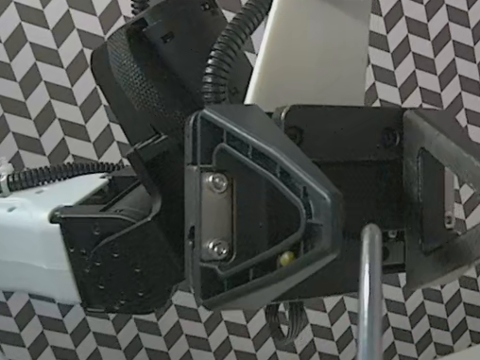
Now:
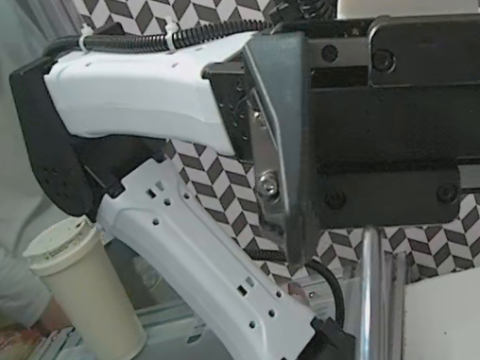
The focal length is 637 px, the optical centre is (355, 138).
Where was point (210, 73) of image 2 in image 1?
[59, 216]
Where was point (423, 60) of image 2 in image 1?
moved
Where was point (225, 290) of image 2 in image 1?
out of view
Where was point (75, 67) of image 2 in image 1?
out of view
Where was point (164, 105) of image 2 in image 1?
out of view
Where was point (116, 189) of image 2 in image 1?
out of view
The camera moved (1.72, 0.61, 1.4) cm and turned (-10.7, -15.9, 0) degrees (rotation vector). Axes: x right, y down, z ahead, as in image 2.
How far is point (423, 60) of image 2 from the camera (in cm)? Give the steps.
In image 1: it moved, so can't triangulate
Estimated depth ≈ 21.3 cm
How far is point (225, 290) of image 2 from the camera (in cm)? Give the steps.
In image 1: out of view, so can't triangulate
Estimated depth ≈ 50.9 cm
